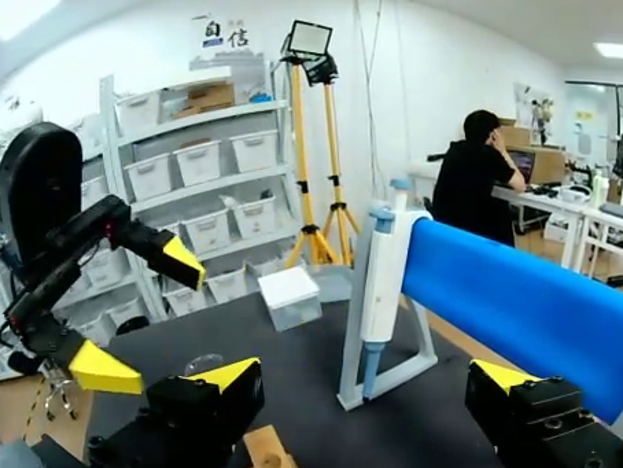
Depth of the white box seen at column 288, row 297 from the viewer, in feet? About 1.8ft
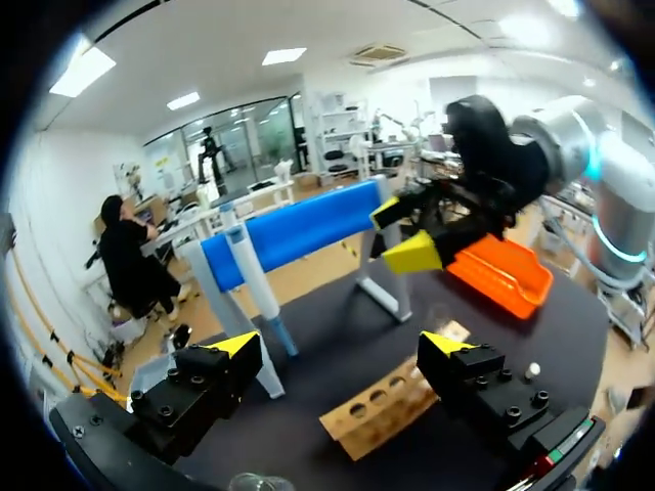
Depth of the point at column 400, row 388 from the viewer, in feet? About 0.7ft
